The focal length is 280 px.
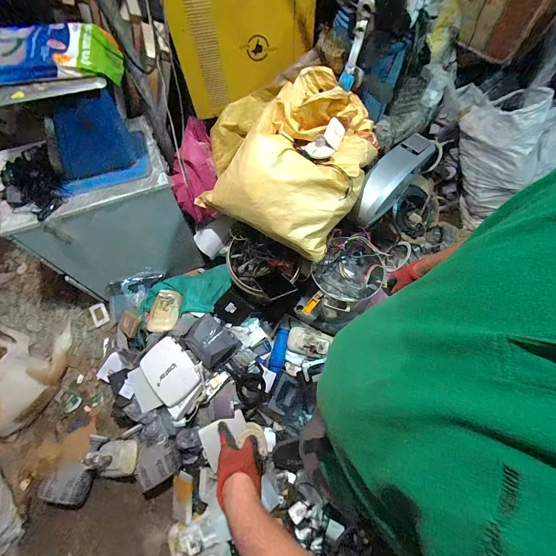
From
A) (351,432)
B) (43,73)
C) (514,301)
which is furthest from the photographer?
(43,73)

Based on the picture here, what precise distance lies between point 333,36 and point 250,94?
0.34 metres

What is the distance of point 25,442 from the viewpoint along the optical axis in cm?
116.2

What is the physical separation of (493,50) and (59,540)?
3147mm

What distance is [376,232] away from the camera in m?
1.44

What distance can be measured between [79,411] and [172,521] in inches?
23.77

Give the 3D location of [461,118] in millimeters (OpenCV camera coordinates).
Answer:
(876, -761, 1331)

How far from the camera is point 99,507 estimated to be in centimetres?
109.4

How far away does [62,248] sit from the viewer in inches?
40.78

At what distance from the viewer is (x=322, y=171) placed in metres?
0.94

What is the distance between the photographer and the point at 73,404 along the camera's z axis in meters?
1.24

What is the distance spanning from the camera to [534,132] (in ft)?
4.09

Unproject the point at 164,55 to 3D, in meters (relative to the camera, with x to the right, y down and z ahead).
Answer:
(-0.395, -0.776, 0.974)

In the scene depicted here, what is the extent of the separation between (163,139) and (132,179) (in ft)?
0.80

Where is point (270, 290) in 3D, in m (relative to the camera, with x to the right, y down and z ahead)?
(-0.034, 0.056, 1.215)

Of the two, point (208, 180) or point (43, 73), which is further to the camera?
point (208, 180)

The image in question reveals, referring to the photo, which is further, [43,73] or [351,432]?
[43,73]

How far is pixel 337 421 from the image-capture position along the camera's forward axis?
0.33 meters

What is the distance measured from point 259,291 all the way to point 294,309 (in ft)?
0.98

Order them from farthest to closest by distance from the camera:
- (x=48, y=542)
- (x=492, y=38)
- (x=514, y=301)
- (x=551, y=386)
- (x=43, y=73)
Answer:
(x=492, y=38) → (x=48, y=542) → (x=43, y=73) → (x=514, y=301) → (x=551, y=386)

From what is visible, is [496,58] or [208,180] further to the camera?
[496,58]

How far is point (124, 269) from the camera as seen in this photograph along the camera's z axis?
4.236 feet

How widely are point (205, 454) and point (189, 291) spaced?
0.67 metres
